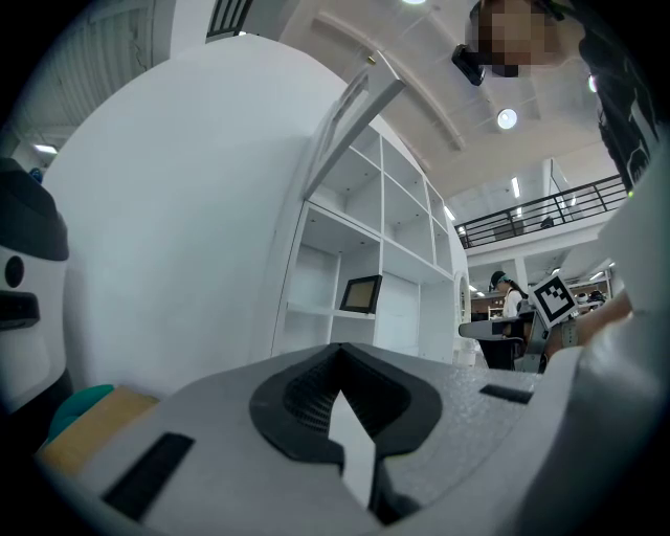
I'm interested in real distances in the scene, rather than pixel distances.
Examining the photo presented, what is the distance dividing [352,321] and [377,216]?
38.2 centimetres

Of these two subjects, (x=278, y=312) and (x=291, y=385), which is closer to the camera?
(x=291, y=385)

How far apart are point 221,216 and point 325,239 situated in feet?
1.226

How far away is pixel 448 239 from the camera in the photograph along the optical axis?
933 millimetres

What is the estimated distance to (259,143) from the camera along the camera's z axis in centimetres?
55.6

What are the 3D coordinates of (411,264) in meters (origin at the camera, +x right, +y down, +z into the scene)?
(0.351, -0.015, 0.690)

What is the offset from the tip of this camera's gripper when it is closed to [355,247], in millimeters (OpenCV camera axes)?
(62, -126, 455)

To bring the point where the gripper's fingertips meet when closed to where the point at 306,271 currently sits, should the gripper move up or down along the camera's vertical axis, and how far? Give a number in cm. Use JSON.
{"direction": "up", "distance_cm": 3.8}

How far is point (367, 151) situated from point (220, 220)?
77.1cm

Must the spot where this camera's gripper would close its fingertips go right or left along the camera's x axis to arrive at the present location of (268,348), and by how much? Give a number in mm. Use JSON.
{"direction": "left", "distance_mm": 137}

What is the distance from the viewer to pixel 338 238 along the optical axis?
0.515 meters

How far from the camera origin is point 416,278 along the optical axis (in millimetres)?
927

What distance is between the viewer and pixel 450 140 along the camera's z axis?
94.99 inches

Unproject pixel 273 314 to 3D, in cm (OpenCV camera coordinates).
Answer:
(-12.1, 9.1, 28.8)

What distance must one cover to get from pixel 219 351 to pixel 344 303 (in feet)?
1.442

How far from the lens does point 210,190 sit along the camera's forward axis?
44.9 cm

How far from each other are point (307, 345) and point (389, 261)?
0.501 metres

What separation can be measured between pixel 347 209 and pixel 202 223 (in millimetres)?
606

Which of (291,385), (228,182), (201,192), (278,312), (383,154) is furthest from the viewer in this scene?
(383,154)

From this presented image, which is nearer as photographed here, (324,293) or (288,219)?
(288,219)

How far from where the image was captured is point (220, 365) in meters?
0.387

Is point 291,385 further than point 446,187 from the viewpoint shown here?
No

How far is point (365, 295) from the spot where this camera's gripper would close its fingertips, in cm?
35.8

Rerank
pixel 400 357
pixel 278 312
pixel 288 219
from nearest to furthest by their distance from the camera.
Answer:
1. pixel 400 357
2. pixel 278 312
3. pixel 288 219

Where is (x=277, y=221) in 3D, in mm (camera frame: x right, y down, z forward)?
(-218, -174, 561)

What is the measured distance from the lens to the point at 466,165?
9.008 feet

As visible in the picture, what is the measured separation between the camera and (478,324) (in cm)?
19.5
